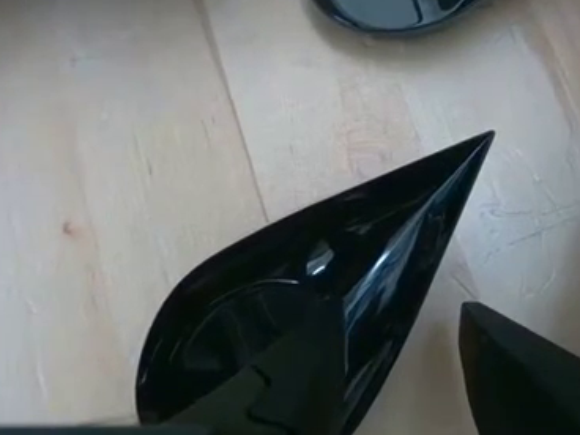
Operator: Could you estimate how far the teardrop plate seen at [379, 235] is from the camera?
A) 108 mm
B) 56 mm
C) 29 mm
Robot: A
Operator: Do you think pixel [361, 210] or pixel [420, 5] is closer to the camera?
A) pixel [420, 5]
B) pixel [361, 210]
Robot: B
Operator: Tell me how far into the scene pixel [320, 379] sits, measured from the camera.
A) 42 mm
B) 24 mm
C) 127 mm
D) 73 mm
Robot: D
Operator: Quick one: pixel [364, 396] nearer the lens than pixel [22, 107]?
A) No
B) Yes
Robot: B
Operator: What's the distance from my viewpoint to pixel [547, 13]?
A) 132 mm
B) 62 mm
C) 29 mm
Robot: A
